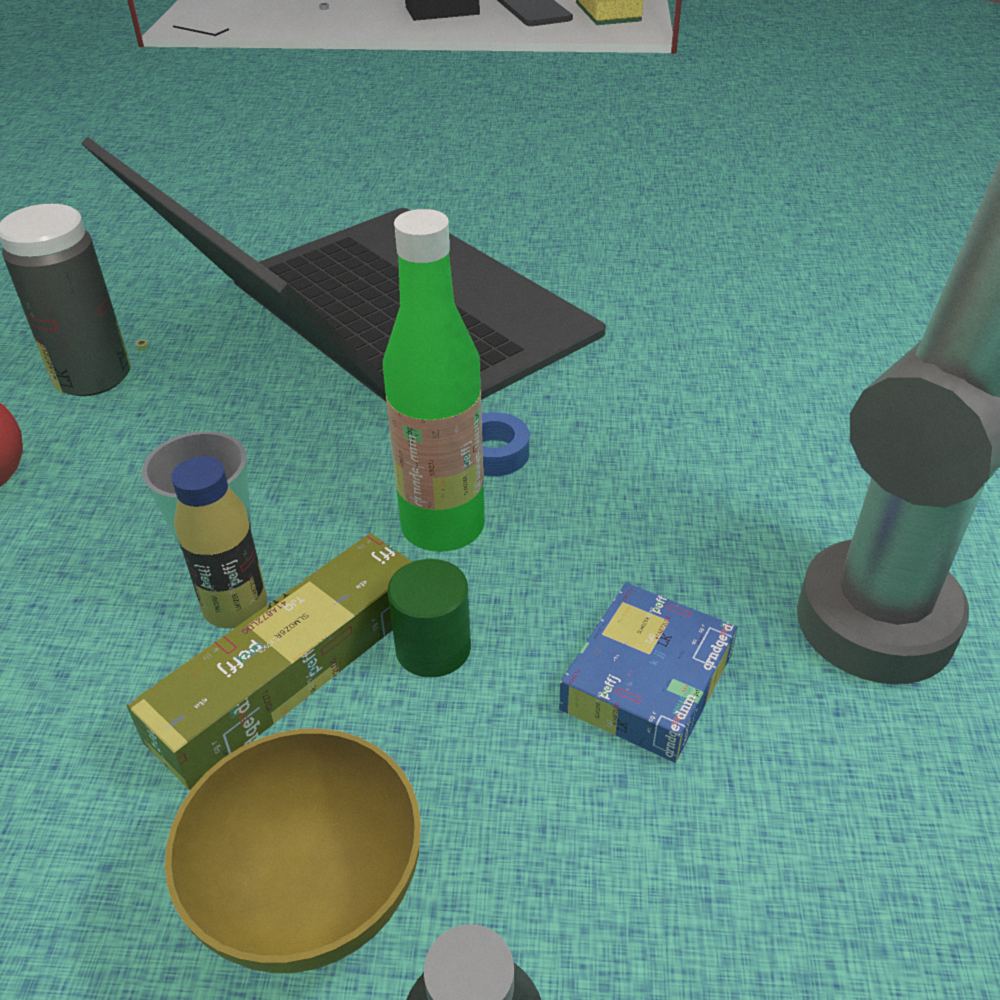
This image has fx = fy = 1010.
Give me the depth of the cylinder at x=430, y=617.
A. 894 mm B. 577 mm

B

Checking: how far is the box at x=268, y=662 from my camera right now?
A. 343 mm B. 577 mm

B

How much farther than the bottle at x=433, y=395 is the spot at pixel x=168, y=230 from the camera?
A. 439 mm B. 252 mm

A

